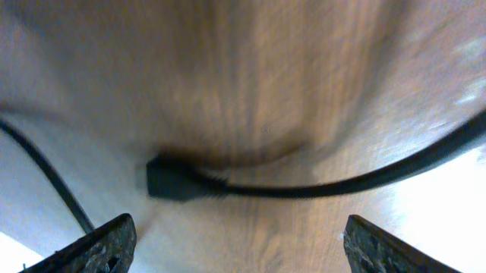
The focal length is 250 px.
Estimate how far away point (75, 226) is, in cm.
26.3
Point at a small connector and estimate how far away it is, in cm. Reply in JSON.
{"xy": [178, 183], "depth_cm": 13.2}
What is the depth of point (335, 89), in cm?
8.4
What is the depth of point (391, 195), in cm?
11.2
